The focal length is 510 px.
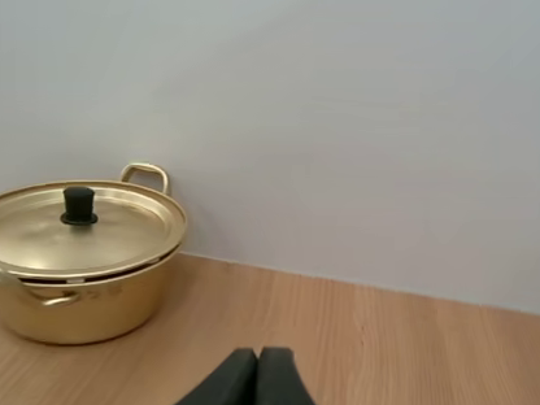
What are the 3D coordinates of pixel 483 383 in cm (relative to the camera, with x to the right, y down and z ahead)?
(17.5, 14.9, 38.9)

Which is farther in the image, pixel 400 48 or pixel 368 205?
pixel 368 205

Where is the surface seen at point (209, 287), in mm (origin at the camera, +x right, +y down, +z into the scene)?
(-56, 81, 481)

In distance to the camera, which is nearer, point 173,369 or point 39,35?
point 173,369

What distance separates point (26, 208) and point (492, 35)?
0.411m

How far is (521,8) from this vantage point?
38.6cm

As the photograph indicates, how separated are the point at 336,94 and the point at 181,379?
0.874 ft

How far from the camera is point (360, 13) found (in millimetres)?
413

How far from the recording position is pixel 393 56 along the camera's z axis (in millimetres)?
421

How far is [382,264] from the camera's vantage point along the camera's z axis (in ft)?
1.636

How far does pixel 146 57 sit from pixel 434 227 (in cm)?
30.7

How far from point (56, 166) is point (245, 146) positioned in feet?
0.649

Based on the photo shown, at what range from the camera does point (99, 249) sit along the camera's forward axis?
0.379 m

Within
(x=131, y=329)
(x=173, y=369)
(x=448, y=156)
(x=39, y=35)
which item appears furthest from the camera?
(x=39, y=35)

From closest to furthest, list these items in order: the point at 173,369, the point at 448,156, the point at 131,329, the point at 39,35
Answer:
the point at 173,369 → the point at 131,329 → the point at 448,156 → the point at 39,35

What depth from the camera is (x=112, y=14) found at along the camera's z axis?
0.455 meters

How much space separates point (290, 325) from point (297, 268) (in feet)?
0.294

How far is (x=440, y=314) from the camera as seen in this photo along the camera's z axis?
1.558 feet

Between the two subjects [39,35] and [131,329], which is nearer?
[131,329]

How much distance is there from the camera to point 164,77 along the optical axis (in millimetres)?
467

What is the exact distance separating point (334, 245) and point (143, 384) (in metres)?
0.227

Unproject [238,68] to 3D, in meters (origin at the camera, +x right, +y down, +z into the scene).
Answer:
(-0.027, -0.117, 0.451)

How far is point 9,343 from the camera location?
0.386 metres
